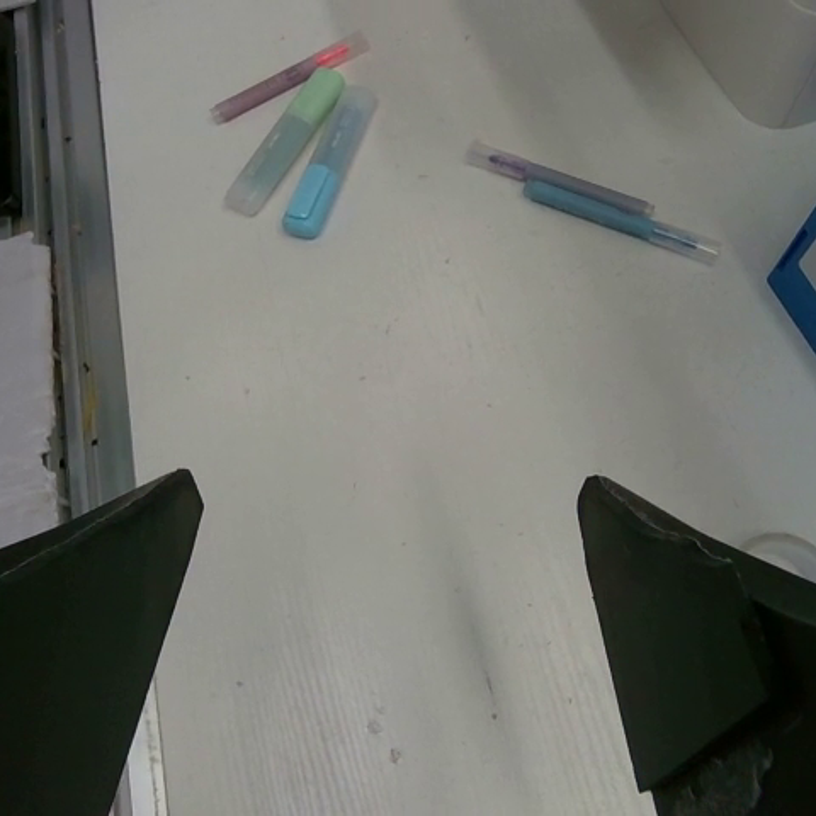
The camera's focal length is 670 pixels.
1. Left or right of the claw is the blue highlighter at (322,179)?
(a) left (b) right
a
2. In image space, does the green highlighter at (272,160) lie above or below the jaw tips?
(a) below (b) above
b
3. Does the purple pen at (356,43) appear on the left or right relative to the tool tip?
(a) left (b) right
a
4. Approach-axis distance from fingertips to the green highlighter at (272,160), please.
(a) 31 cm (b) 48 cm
a
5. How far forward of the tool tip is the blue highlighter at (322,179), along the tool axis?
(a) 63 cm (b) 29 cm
b
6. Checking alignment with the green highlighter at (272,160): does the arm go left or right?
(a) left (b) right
a
